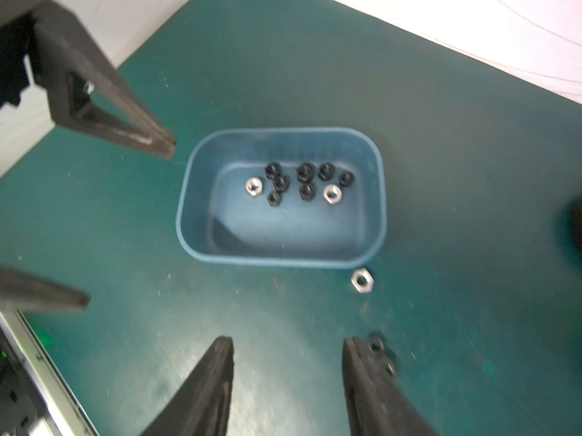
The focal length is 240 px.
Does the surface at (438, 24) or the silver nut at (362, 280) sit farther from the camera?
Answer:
The surface at (438, 24).
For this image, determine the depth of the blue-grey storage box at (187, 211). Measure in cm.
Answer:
~31.3 centimeters.
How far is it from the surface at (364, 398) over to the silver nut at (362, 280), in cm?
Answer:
~26.2 centimeters.
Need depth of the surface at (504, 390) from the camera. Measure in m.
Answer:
~0.279 meters.
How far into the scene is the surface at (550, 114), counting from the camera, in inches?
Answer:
~15.1 inches.
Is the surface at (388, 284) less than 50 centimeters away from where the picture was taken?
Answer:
Yes.
